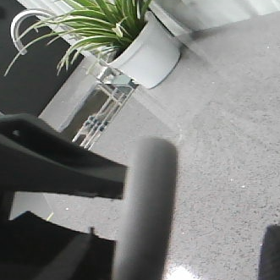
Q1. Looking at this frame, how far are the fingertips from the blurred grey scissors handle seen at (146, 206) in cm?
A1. 4.2 cm

